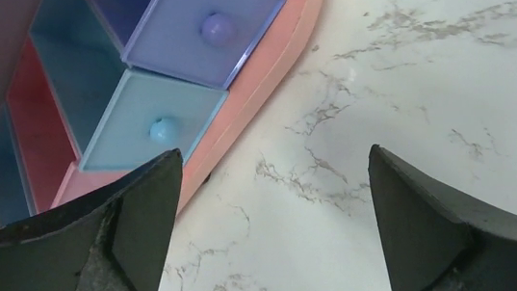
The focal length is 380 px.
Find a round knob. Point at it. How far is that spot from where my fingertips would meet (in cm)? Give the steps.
Where the fingertips would meet: at (274, 157), depth ≈ 14.9 cm
Round knob: at (219, 32), depth ≈ 21.2 cm
Forward = object depth - fingertip depth = 21.2 - 14.9 = 6.3 cm
Right of the fingertips ≈ -3.2 cm
Down from the fingertips ≈ -6.2 cm
Distance = sqrt(forward^2 + right^2 + down^2) = sqrt(6.3^2 + (-3.2)^2 + (-6.2)^2) = 9.4 cm
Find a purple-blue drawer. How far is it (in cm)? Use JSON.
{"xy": [184, 13], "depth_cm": 20.2}
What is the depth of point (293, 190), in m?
0.25
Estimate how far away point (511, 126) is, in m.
0.18
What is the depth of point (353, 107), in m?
0.23
